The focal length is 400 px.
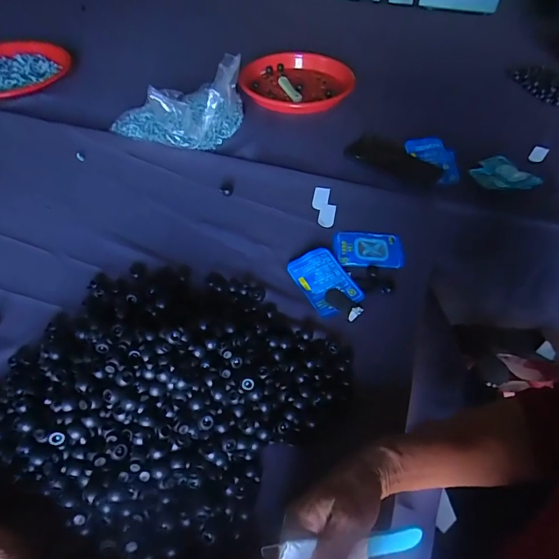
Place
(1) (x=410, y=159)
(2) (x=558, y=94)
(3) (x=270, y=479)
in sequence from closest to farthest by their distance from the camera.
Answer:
(3) (x=270, y=479), (1) (x=410, y=159), (2) (x=558, y=94)

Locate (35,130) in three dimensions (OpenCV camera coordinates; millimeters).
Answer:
(-417, -253, 726)

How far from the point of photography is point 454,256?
0.695 metres

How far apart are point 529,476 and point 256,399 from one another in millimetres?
264

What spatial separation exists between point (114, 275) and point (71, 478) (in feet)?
0.835

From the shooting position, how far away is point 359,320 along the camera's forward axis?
0.483 meters

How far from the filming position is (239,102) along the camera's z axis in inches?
30.60

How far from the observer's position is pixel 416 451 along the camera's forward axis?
0.339 m

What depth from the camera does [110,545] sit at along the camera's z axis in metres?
0.321

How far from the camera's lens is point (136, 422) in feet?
1.190

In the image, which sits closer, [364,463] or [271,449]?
[364,463]

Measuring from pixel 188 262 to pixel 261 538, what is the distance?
0.336 m

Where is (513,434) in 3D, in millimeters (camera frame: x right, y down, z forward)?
(210, 139, 347)

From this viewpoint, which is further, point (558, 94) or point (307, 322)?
point (558, 94)

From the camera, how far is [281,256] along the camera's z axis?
0.557 meters

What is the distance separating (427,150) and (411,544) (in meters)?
0.613

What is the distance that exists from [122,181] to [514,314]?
764 millimetres

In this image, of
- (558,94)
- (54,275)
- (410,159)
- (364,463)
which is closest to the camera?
(364,463)

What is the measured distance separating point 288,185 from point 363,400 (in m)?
0.370

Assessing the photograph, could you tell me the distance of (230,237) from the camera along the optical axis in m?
0.577

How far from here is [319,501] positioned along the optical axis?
0.301 m

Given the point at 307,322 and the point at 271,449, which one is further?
the point at 307,322

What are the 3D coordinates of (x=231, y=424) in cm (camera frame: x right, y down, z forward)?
(-4.4, 13.6, 37.5)
